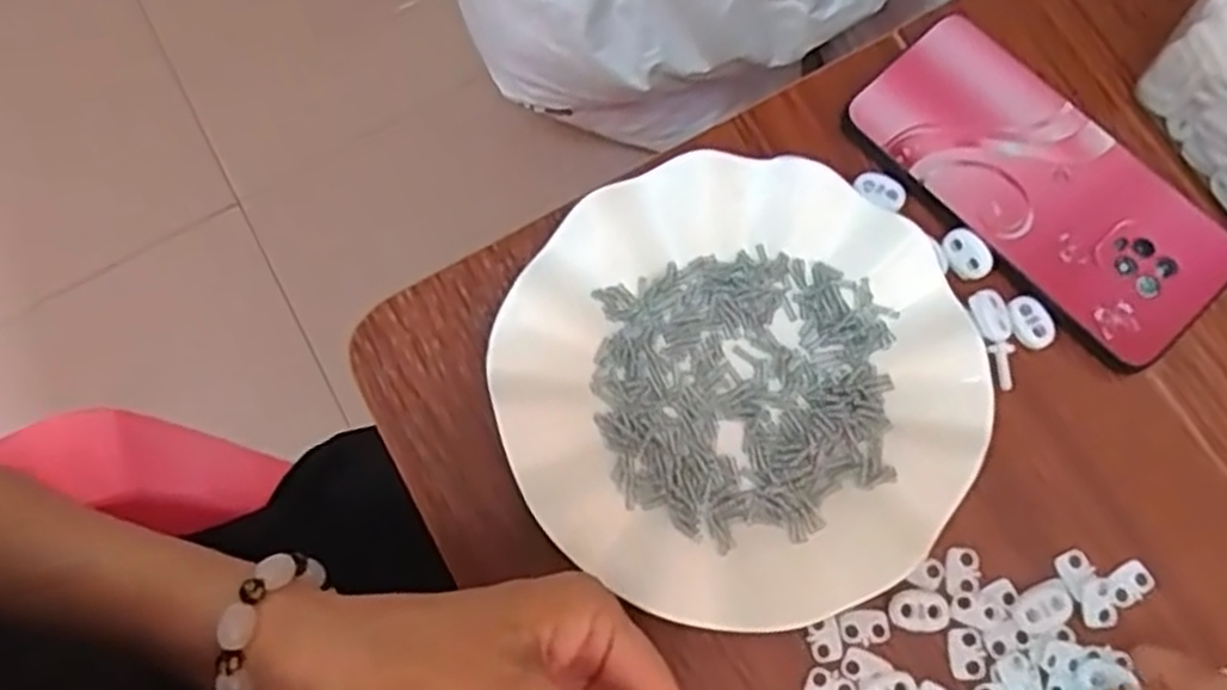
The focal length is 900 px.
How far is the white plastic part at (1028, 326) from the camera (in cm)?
37.5
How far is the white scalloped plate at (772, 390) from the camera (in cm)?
36.0
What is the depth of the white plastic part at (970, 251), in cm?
38.0
